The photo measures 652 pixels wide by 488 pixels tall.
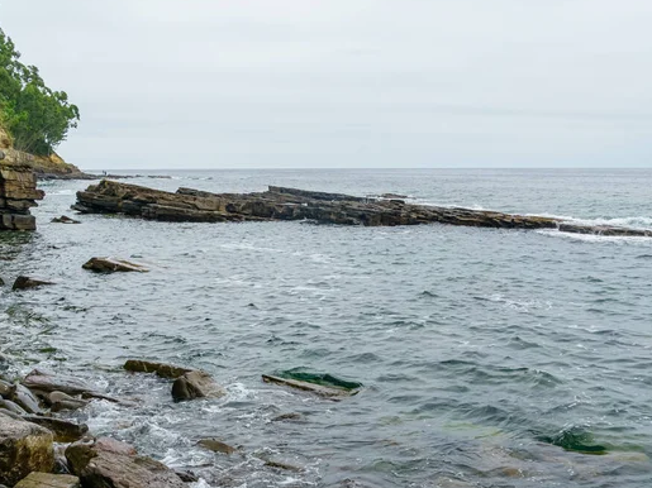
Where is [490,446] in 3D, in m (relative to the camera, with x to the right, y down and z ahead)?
(3.10, 3.82, 11.41)

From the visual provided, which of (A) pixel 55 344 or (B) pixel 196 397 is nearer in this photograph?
(B) pixel 196 397

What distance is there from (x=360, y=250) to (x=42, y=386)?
28.8m

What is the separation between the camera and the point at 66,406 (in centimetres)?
1286

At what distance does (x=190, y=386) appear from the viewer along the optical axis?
14091mm

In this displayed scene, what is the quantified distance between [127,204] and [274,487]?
53.5 meters

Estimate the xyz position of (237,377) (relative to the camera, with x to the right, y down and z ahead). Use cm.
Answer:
(-226, 341, 1571)

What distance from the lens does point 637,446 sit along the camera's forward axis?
11.4 metres

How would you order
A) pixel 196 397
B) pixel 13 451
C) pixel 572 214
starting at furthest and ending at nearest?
pixel 572 214
pixel 196 397
pixel 13 451

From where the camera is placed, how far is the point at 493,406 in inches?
529

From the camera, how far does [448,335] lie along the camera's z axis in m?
19.5

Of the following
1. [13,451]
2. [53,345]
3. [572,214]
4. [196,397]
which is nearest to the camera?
[13,451]

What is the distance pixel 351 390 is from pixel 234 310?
9462 millimetres

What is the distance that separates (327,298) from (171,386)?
11.5 metres

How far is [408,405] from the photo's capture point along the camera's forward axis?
13.8 meters

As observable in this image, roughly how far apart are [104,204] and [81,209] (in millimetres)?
2440

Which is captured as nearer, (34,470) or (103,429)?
(34,470)

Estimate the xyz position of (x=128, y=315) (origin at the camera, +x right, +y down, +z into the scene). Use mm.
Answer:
(-7000, 2539, 21940)

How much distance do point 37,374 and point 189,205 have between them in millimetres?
46435

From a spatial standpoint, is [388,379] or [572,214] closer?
[388,379]

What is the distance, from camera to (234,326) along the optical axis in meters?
20.8

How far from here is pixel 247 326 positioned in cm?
2085

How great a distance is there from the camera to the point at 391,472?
1048 cm
